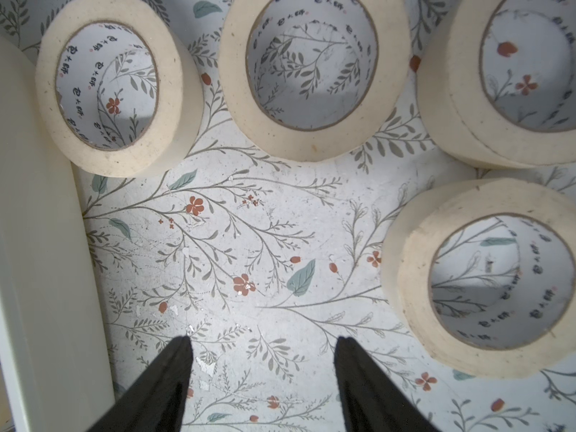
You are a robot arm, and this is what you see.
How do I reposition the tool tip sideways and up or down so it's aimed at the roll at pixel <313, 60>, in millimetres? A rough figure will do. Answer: right 34, up 102
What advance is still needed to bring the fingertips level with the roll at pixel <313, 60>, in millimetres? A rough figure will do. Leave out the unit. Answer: 150
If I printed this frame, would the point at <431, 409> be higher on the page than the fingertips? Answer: no
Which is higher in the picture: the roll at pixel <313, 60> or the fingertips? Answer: the roll at pixel <313, 60>
